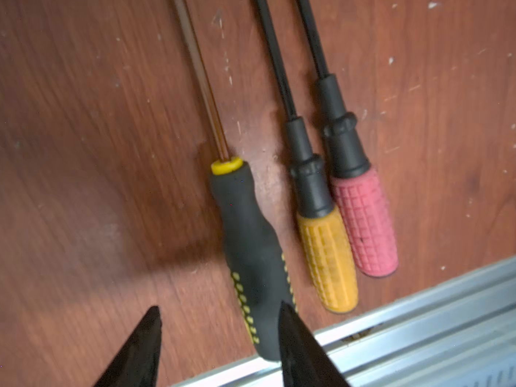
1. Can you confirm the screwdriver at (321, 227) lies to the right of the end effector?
yes
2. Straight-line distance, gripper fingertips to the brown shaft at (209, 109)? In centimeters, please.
7.5 cm
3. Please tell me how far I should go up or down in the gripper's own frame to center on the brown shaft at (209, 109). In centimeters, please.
6.3 cm up
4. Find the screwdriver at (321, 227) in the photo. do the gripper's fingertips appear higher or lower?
lower
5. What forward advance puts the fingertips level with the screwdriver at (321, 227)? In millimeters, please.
28 mm
